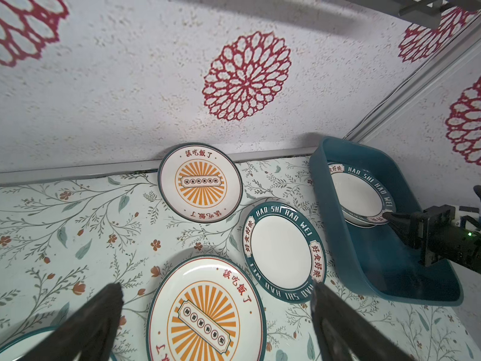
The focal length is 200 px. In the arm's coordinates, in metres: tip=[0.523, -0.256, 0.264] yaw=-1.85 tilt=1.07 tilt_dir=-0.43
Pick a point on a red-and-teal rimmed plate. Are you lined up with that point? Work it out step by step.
Red-and-teal rimmed plate: at (205, 322)
Spot straight below the gripper: (169, 315)
Error right in the picture ~ 0.056 m
Error up in the picture ~ -0.009 m
Picture right, in the arm's axes = (cos(yaw), sin(yaw)) = (cos(-1.85), sin(-1.85)) = (-0.276, -0.961)
Picture up, in the arm's axes = (-sin(yaw), cos(yaw)) = (0.961, -0.276)
Move = error right * picture right + error up * picture up = 0.056 * (-0.276, -0.961) + (-0.009) * (0.961, -0.276) = (-0.024, -0.051) m
Target = tip + move = (0.523, -0.256) + (-0.024, -0.051) = (0.499, -0.307) m
Distance to move = sqrt((-0.024)**2 + (-0.051)**2) = 0.056 m
Lined up (within 0.02 m)? 0.056 >= 0.02, so no
